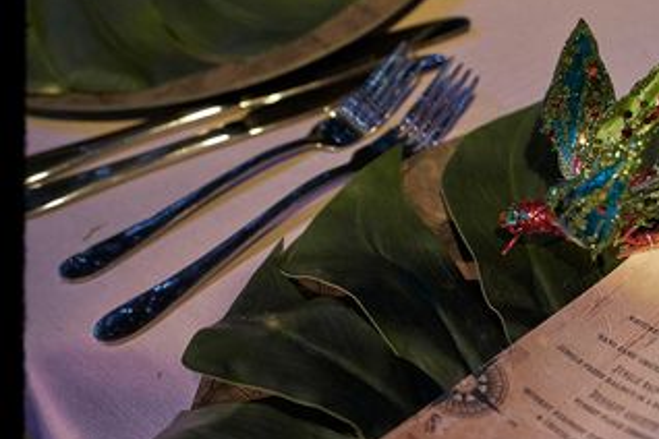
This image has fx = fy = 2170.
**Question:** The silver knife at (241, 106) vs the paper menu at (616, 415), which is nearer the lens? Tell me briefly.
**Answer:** It's the paper menu.

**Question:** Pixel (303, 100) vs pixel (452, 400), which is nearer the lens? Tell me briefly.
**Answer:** It's pixel (452, 400).

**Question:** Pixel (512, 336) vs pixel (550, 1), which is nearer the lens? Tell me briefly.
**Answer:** It's pixel (512, 336).

